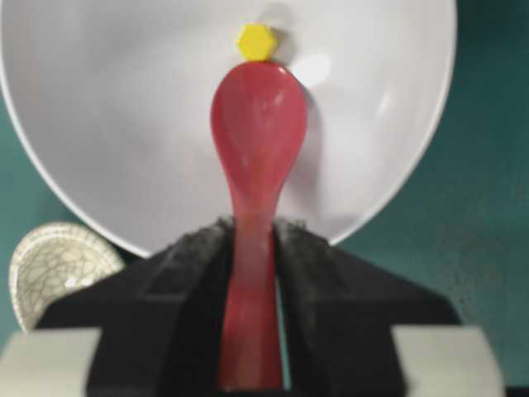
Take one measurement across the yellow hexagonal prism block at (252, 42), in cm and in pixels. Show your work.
Physical size ≈ 1.6 cm
Opposite edges: (237, 42), (277, 42)
Apparent size = 277 - 237 = 40 px
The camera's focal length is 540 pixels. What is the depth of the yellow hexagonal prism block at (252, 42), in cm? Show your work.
Distance = focal length * physical size / apparent size = 540 * 1.6 / 40 = 21.6 cm
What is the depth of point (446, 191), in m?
0.241
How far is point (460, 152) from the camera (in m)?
0.236
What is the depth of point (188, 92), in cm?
23.2
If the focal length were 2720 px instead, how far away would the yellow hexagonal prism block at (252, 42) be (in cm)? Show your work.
Distance = focal length * physical size / apparent size = 2720 * 1.6 / 40 = 108.8 cm
